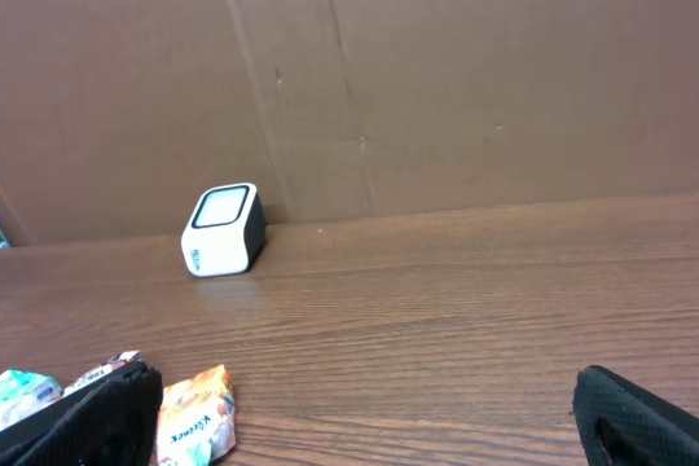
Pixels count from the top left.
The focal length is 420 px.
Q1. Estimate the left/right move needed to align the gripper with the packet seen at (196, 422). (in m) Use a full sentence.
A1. Relative to the jaws, the side-to-side position of the packet seen at (196, 422) is 0.129 m left.

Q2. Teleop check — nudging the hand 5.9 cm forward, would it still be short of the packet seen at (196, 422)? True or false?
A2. true

